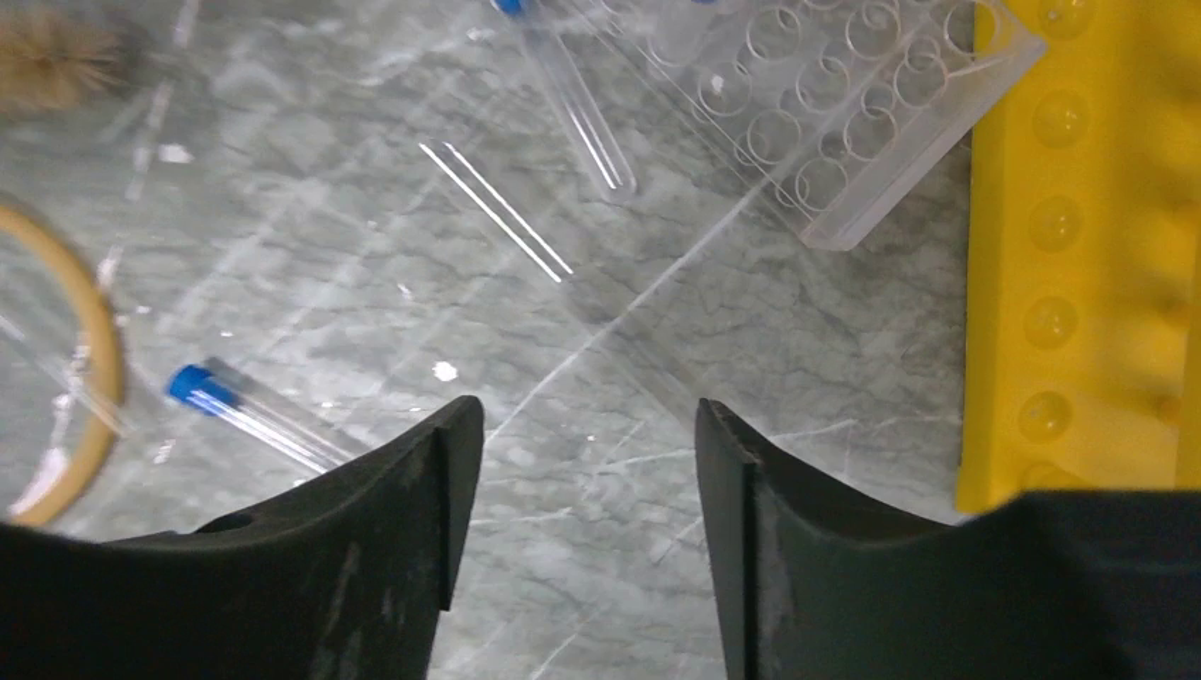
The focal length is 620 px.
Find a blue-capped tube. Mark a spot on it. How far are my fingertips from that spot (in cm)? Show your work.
Where the fingertips would meet: at (587, 414), depth ≈ 14.9 cm
Blue-capped tube: at (262, 414), depth ≈ 21.4 cm
Forward = object depth - fingertip depth = 21.4 - 14.9 = 6.5 cm
Right of the fingertips ≈ -11.6 cm
Down from the fingertips ≈ 0.8 cm
Distance = sqrt(forward^2 + right^2 + down^2) = sqrt(6.5^2 + (-11.6)^2 + 0.8^2) = 13.3 cm
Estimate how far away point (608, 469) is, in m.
0.219
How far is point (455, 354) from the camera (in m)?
0.211
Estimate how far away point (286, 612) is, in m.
0.061
